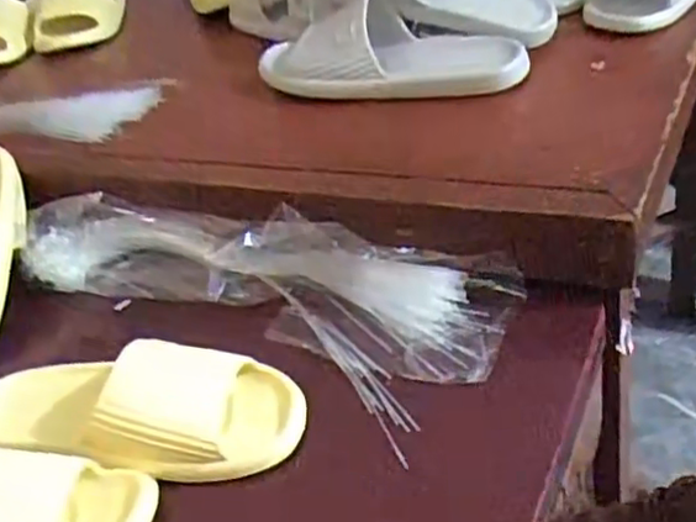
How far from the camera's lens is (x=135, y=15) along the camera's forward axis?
129.1 centimetres

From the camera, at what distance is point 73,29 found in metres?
1.08

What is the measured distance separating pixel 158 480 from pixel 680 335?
125.8 centimetres

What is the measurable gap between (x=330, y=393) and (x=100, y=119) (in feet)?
1.64

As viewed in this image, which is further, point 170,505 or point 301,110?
point 301,110

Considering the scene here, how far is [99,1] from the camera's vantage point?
1.11 metres

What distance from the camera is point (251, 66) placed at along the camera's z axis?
85.5cm

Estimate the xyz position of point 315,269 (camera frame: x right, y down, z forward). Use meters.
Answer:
(-0.024, 0.007, 0.626)

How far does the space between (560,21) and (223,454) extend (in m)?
0.55

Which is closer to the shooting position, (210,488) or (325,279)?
(210,488)

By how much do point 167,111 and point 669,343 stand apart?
1092 mm

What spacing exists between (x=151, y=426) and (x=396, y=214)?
0.777ft

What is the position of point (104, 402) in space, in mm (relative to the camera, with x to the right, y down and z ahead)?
(-159, 94, 532)

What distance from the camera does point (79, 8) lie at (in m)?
1.08

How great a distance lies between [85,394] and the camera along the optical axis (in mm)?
591

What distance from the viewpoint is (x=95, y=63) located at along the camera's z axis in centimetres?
112.8

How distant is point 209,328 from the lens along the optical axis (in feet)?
2.15

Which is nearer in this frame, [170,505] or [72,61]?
[170,505]

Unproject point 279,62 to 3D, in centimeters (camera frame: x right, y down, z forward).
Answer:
(-6.9, -20.8, 85.0)

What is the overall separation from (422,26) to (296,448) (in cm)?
47.5

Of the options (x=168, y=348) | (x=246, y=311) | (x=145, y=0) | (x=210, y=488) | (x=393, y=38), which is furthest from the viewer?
(x=145, y=0)

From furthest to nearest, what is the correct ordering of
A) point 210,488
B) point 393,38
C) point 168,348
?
point 393,38
point 168,348
point 210,488

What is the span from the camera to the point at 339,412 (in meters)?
0.54
